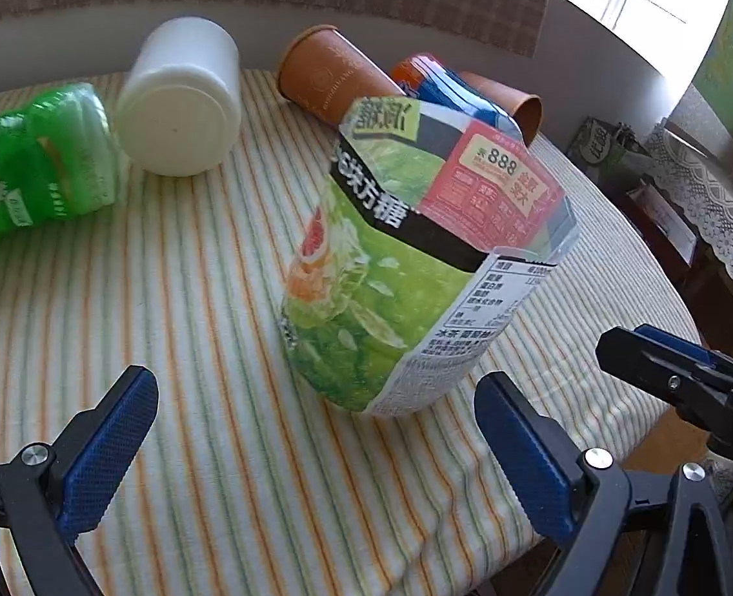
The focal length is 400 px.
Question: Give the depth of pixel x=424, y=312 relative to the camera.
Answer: 4.2 in.

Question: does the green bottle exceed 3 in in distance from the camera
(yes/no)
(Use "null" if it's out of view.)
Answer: Yes.

